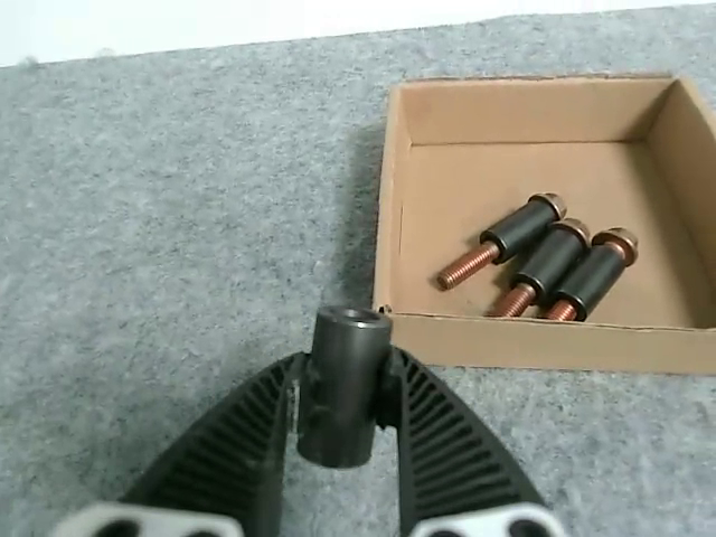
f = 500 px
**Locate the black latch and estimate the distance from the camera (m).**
Not in this picture.

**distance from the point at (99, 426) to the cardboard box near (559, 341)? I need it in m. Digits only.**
0.184

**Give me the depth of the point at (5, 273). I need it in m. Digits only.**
0.263

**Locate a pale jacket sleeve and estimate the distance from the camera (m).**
Not in the image.

